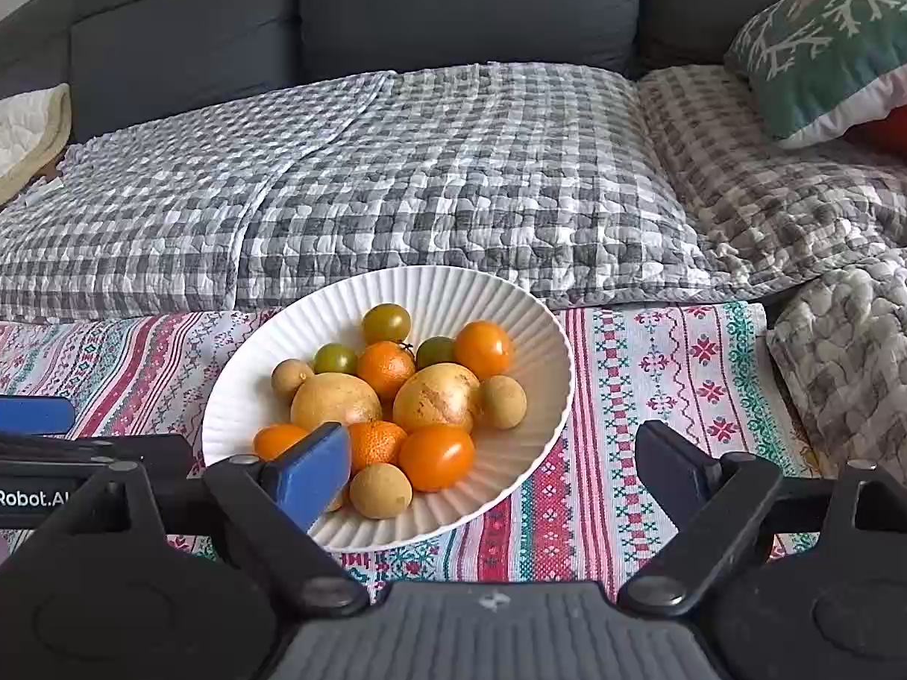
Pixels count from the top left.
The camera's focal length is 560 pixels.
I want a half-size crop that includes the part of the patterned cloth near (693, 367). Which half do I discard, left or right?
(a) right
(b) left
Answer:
b
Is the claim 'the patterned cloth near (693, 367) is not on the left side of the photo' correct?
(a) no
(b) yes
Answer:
b
